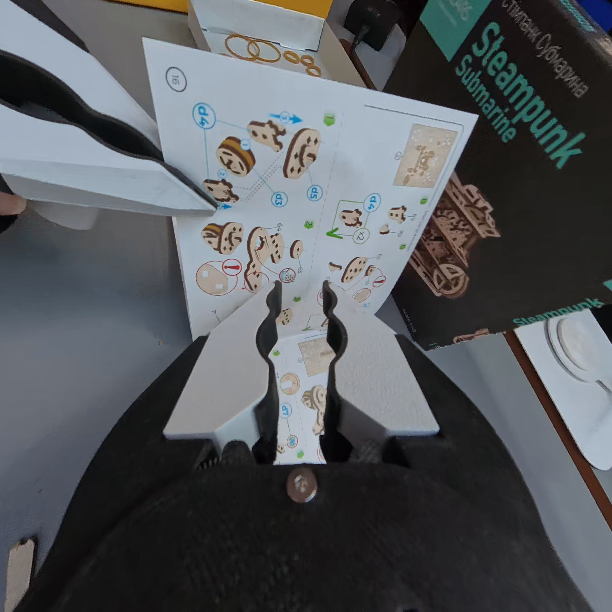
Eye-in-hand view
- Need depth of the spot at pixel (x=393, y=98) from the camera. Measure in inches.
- About 4.4 inches.
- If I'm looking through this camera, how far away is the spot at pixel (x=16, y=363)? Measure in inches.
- Close to 5.6 inches.
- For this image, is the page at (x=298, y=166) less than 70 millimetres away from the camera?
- No
